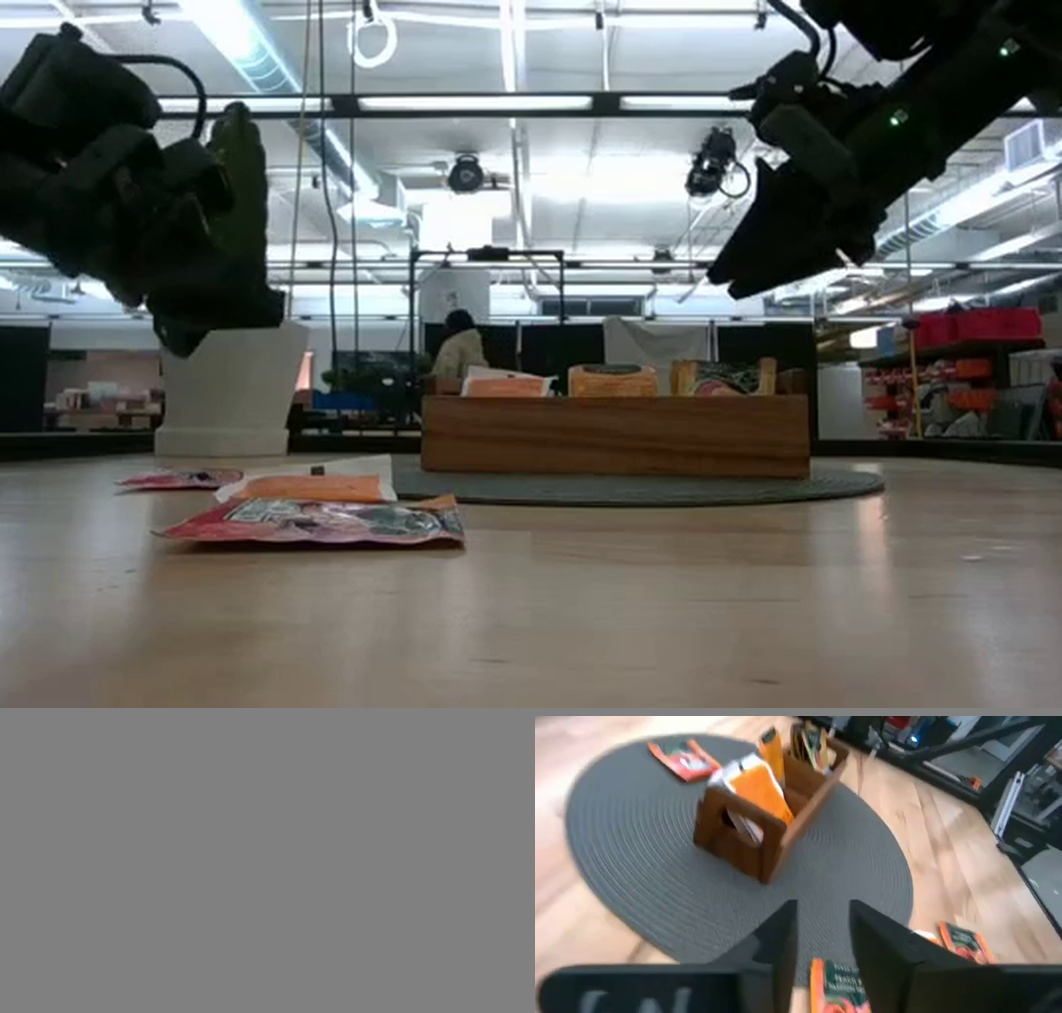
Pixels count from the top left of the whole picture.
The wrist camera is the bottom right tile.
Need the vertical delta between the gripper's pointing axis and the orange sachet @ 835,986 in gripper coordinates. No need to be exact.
Estimate: 9 centimetres down.

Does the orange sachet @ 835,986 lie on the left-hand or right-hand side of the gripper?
Right for the orange sachet @ 835,986.

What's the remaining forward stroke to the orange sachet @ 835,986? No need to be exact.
Around 6 centimetres to go.

